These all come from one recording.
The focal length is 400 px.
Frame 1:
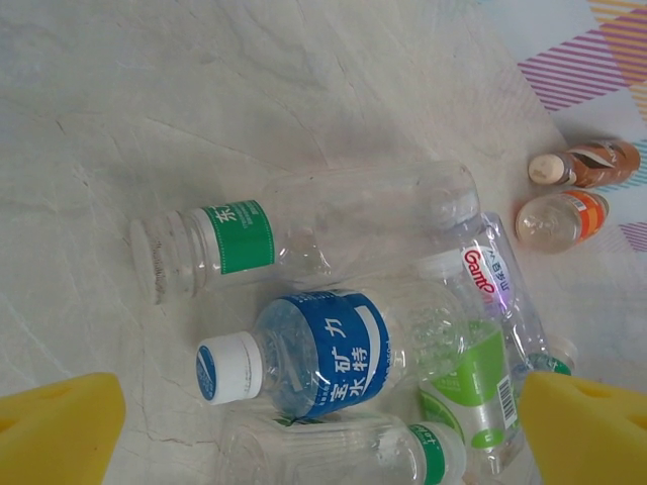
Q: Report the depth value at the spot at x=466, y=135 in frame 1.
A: 14.9 inches
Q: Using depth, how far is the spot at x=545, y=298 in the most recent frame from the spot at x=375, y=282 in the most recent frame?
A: 11.8 inches
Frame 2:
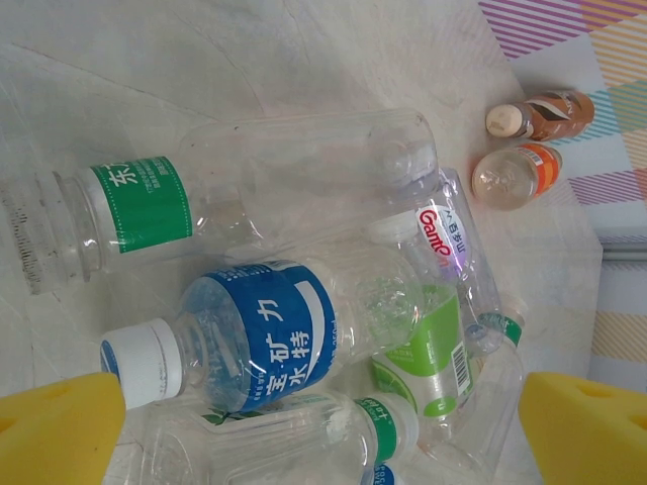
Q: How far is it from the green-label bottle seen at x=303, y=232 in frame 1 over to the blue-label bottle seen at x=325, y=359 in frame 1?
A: 2.4 inches
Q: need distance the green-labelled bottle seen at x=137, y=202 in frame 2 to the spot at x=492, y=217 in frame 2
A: 15.4 inches
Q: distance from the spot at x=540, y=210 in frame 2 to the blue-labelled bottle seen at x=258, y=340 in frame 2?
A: 20.0 inches
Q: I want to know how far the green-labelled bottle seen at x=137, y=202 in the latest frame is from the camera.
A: 5.4 inches
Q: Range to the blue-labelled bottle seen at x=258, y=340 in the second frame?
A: 6.0 inches
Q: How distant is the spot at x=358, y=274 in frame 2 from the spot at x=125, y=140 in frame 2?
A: 5.1 inches
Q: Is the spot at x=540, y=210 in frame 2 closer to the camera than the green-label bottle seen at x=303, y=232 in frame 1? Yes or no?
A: no
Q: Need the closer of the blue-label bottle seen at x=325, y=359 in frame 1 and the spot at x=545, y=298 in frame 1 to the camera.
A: the blue-label bottle seen at x=325, y=359 in frame 1
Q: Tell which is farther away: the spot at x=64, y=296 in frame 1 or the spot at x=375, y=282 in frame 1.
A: the spot at x=375, y=282 in frame 1
